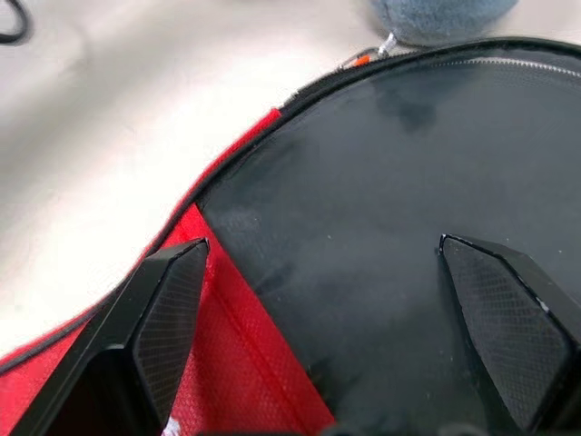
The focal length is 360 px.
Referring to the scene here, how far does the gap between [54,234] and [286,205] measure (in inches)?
3.75

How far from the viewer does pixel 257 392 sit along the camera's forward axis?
87mm

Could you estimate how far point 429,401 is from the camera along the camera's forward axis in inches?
3.40

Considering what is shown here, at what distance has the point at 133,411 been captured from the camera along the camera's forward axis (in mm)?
63

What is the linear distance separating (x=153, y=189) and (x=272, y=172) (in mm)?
54

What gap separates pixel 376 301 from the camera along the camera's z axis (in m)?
0.099

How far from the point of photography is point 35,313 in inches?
4.77

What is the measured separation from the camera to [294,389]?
8.6 cm

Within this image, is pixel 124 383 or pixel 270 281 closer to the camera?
pixel 124 383

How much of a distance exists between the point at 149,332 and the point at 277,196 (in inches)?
2.50

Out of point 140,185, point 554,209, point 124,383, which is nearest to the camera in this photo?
point 124,383

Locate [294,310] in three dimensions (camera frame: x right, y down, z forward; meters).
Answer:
(0.002, 0.026, 0.100)

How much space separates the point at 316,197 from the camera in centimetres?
11.6

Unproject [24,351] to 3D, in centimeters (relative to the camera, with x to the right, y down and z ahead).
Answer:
(-8.2, 4.2, 11.1)

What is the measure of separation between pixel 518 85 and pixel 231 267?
0.118 meters

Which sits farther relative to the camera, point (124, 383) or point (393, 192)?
point (393, 192)

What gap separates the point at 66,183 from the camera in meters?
0.154

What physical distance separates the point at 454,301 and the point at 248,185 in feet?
0.234

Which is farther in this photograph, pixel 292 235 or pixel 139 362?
pixel 292 235

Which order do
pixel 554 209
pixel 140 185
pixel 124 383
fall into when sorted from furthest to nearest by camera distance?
pixel 140 185 → pixel 554 209 → pixel 124 383

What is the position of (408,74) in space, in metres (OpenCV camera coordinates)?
(0.047, -0.054, 0.135)

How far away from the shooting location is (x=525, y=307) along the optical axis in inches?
2.67

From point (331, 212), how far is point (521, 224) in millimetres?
55
